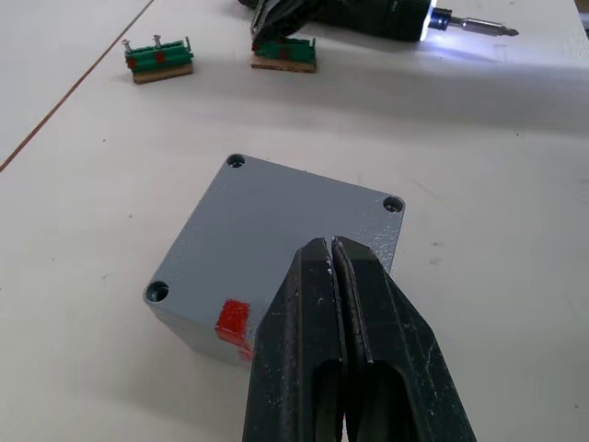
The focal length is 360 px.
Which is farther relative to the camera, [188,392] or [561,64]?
[561,64]

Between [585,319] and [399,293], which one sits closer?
[399,293]

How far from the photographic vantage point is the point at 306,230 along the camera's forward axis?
133mm

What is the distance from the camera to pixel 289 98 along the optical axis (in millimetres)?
259

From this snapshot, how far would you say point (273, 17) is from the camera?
0.259 meters

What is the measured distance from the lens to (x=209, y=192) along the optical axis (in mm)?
143

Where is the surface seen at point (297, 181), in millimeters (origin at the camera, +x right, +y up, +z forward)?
(2, 15, 146)

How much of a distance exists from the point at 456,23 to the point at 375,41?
0.066m

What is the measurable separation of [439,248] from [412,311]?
137 mm

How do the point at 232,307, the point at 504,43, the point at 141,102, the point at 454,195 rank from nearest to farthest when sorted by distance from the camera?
the point at 232,307
the point at 454,195
the point at 141,102
the point at 504,43

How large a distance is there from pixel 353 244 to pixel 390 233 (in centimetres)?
5.2

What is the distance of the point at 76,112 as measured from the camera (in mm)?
247

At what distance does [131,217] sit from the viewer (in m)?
0.200

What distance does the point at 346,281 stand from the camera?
0.241 ft

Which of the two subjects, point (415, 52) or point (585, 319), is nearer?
point (585, 319)

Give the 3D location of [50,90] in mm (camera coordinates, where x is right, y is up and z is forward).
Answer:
(-177, 93, 260)

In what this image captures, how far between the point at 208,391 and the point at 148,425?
0.026 metres

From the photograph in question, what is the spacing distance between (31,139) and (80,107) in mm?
38

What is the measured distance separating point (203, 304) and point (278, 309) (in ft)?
0.184

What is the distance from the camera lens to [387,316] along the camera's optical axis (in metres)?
0.065

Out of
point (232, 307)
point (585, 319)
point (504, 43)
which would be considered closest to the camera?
point (232, 307)

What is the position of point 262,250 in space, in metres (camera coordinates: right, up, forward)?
(-0.011, -0.011, 0.128)

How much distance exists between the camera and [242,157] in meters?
0.153
